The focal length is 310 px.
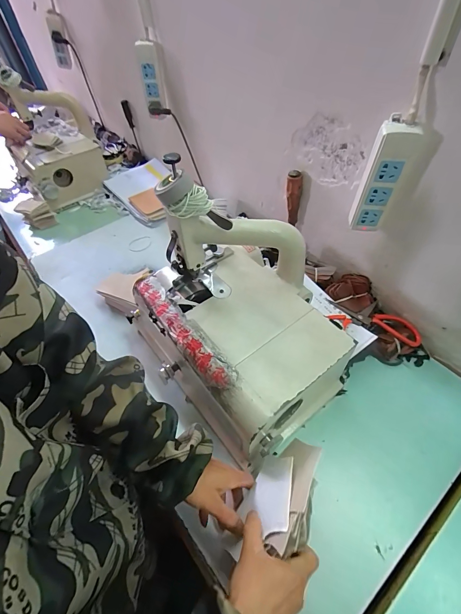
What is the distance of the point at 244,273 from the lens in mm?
585

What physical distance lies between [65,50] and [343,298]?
138.5cm

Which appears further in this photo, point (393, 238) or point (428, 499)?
point (393, 238)

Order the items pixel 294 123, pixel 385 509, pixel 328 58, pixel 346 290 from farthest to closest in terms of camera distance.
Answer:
1. pixel 346 290
2. pixel 294 123
3. pixel 385 509
4. pixel 328 58

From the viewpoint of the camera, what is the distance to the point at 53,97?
3.230 feet

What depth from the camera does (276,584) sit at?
32.6cm

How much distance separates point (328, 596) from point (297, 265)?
466 mm

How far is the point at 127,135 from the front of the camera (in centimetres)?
131.3

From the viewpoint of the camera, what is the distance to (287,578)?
0.332 m

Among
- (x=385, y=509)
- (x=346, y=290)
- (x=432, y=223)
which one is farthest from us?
(x=346, y=290)

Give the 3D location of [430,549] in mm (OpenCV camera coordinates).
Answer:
(275, 334, 423)

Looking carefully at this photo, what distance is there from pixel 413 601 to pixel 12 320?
22.77 inches

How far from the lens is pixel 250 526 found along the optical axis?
0.367 m

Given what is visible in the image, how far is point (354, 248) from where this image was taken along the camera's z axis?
0.634 meters

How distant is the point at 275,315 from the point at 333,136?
1.090 ft

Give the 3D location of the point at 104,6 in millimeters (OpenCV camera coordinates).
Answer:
(-350, -836, 855)

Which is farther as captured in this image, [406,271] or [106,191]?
[106,191]

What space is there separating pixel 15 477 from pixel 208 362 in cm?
27.2

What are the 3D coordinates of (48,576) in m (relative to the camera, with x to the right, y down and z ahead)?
(-0.142, 0.209, 0.239)

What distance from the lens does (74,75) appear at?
1293mm

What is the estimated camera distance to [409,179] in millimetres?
466

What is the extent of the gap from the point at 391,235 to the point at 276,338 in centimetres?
30.0

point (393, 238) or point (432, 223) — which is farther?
point (393, 238)
